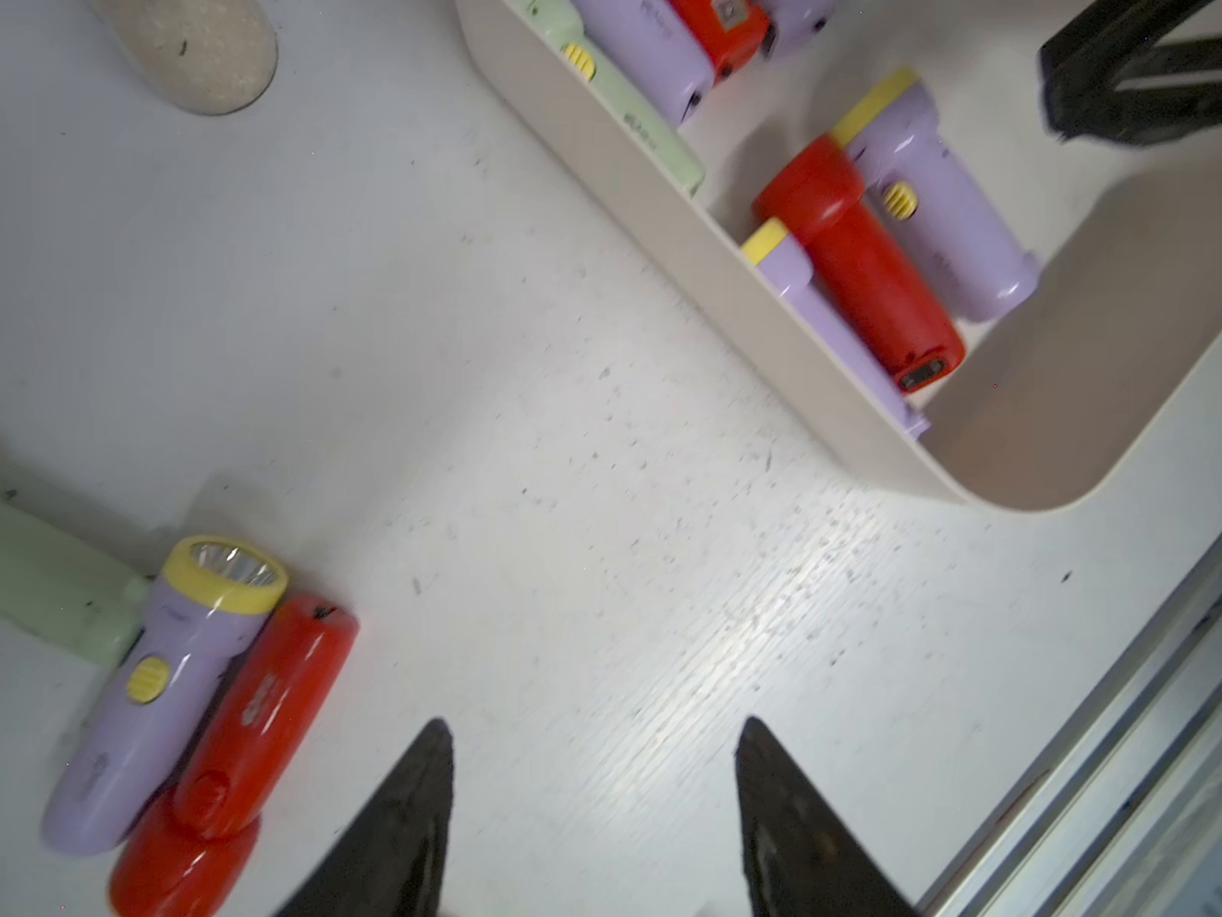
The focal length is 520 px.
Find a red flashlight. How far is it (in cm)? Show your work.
Location: (886, 303)
Edge pixels: (787, 166), (954, 368)
Apparent span = sqrt((954 - 787)**2 + (368 - 166)**2) = 262 px
Physical span ~ 11.7 cm
Depth = focal length * physical span / apparent span = 520 * 11.7 / 262 = 23.2 cm
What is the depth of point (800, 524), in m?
0.270
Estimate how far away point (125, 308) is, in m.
0.250
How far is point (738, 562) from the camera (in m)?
0.266
